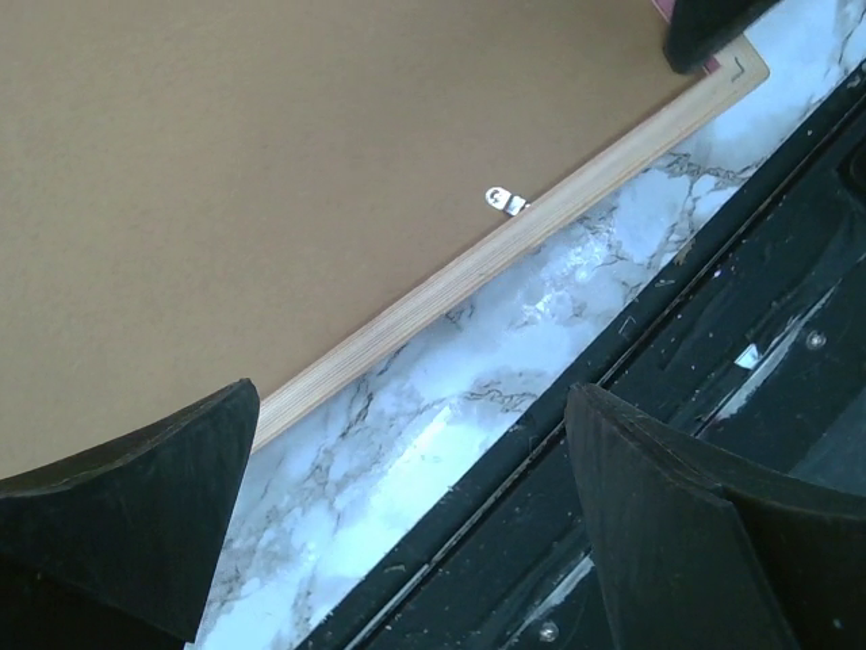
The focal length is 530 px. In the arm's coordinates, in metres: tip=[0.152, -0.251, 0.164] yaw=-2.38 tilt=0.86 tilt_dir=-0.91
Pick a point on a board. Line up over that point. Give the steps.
Board: at (245, 186)
Spot straight below the gripper: (397, 359)
Error right in the picture ≈ -0.076 m
Error up in the picture ≈ 0.090 m
Picture right, in the arm's axes = (cos(yaw), sin(yaw)) = (cos(-2.38), sin(-2.38)) = (-0.724, -0.690)
Picture up, in the arm's axes = (-sin(yaw), cos(yaw)) = (0.690, -0.724)
Move = error right * picture right + error up * picture up = -0.076 * (-0.724, -0.690) + 0.090 * (0.690, -0.724) = (0.117, -0.013) m
New position = tip + move = (0.152, -0.251) + (0.117, -0.013) = (0.269, -0.264) m
Distance to move = sqrt(0.117^2 + (-0.013)^2) = 0.118 m
Lined up before the move (within 0.02 m)? 0.118 >= 0.02, so no
